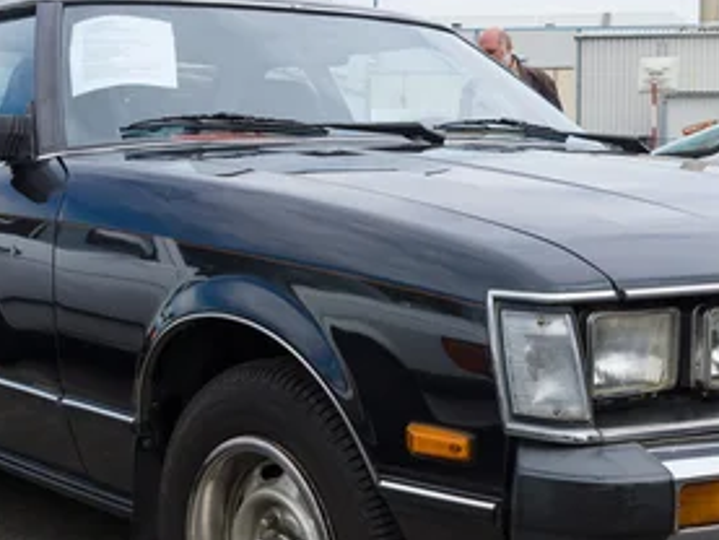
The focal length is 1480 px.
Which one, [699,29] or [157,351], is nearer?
[157,351]

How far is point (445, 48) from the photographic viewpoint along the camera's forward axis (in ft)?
14.4

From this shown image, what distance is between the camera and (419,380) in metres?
2.38

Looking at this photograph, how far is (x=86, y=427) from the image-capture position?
3.31 metres

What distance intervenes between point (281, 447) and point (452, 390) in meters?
0.47

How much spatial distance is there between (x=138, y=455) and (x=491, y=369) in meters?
1.11

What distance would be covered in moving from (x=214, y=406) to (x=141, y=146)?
0.89 metres

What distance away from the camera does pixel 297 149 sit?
341 cm

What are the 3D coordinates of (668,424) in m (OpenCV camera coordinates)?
(0.48, 0.24, 2.28)

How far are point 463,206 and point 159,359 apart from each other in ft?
2.49

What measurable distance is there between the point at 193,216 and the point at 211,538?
0.64m

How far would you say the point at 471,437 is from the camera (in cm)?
229

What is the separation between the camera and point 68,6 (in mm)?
3817

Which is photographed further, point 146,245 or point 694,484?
point 146,245

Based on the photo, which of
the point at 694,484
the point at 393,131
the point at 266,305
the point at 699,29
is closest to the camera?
the point at 694,484

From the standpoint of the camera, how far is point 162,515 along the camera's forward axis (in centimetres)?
302

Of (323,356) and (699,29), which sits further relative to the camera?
(699,29)

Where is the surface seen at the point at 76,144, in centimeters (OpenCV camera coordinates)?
(-66, -29, 355)

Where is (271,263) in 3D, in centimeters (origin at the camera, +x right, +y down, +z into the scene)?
(-16, -1, 273)

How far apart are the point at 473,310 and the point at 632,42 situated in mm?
31018

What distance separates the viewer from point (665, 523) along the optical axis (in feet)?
7.11

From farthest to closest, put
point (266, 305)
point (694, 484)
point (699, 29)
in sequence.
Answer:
1. point (699, 29)
2. point (266, 305)
3. point (694, 484)

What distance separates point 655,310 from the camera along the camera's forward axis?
2.34 metres
